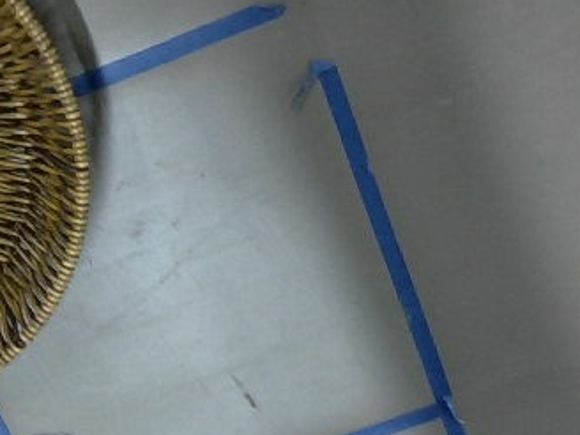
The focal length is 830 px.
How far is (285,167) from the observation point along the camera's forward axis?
0.416 m

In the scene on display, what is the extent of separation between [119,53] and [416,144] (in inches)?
6.06

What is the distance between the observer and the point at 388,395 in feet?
1.531

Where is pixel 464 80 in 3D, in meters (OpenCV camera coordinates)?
(0.086, -0.068, 0.413)

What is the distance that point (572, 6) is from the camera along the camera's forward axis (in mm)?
406

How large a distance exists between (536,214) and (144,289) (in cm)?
21.0

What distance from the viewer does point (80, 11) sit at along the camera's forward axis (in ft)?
1.251

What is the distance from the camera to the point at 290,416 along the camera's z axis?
1.532 feet

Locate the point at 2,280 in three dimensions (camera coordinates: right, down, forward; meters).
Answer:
(-0.142, 0.031, 0.403)

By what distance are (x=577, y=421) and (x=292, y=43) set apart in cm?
27.4

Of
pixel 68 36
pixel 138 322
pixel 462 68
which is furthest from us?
pixel 138 322

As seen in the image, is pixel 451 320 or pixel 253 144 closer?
pixel 253 144

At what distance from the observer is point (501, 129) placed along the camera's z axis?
42.3 centimetres

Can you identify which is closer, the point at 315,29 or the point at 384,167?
the point at 315,29

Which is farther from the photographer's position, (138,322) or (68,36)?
(138,322)

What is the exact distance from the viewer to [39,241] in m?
0.394

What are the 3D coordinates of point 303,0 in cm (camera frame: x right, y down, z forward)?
(0.6, -10.3, 39.0)

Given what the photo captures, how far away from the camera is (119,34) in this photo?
1.268ft

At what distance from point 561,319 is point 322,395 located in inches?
5.42

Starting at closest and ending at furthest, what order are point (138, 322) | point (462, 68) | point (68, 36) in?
point (68, 36)
point (462, 68)
point (138, 322)

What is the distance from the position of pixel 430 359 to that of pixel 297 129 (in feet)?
0.494

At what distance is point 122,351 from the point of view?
444mm

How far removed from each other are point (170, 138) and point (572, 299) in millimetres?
235
